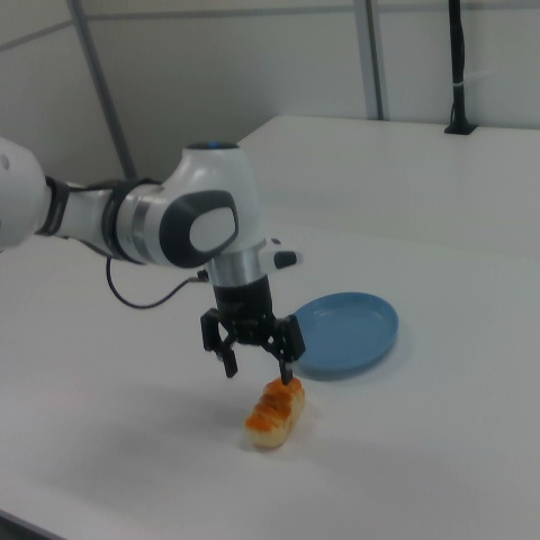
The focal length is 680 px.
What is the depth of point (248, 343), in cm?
95.9
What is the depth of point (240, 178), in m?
0.844
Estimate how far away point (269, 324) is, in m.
0.933
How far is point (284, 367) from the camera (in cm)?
95.6
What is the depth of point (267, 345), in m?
0.940
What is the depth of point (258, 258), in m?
0.886
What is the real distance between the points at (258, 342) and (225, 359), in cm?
7.6
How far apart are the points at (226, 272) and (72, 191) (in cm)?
20.7
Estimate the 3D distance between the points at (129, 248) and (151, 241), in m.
0.044
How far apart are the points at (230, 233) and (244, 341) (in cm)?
19.9
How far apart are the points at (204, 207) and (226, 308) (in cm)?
17.5
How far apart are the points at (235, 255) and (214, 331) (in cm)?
16.5
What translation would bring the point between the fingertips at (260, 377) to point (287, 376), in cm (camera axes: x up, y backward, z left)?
0.6, 2.9, -4.2
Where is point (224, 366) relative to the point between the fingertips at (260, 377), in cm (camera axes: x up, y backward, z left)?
1.5, -0.6, 5.4
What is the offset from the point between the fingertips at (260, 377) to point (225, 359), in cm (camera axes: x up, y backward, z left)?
2.7, 0.6, 5.0
